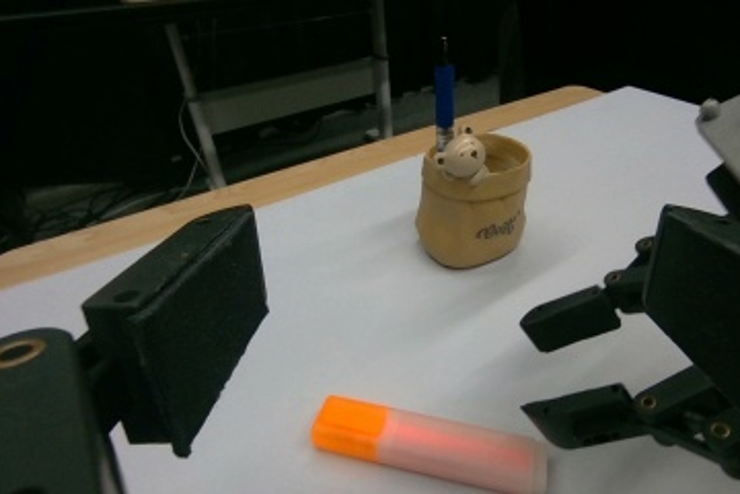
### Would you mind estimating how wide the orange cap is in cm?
3.2 cm

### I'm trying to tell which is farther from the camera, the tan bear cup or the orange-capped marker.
the tan bear cup

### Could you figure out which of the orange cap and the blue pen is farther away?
the blue pen

